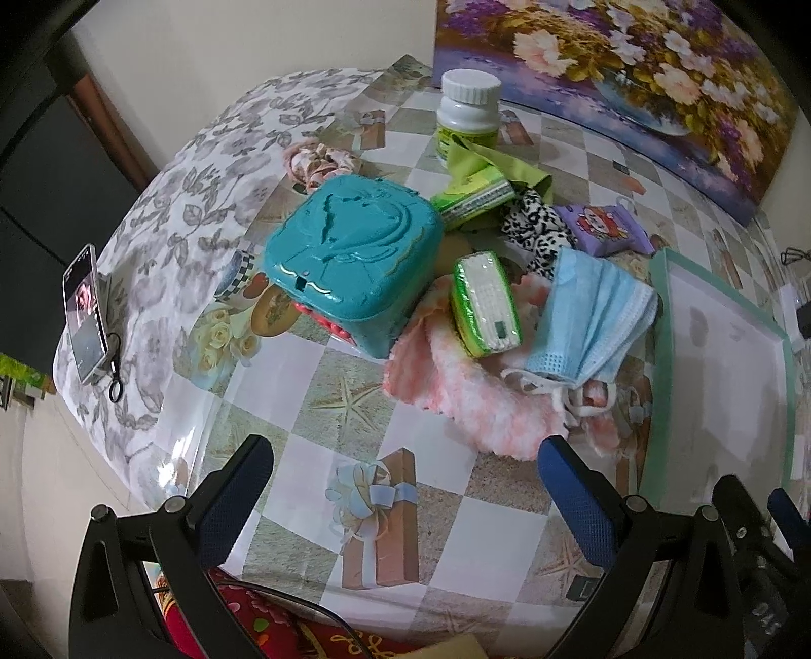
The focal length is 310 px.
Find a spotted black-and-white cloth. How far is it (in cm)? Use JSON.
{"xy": [538, 228], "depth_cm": 19.4}
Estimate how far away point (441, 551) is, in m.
0.168
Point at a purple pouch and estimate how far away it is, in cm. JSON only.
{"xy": [603, 228], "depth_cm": 21.1}
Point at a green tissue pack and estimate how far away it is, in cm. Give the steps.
Pixel: (486, 304)
Endpoints: (468, 255), (496, 353)
Apparent size = √((496 - 468)² + (353 - 255)²) = 102 px
Actual size ≈ 4.8 cm
Depth = focal length · actual size / apparent size = 310 · 4.8 / 102 = 14.6 cm
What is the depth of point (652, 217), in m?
0.247
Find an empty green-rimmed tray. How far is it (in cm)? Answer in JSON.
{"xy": [659, 364], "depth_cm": 18.7}
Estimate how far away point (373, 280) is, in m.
0.136
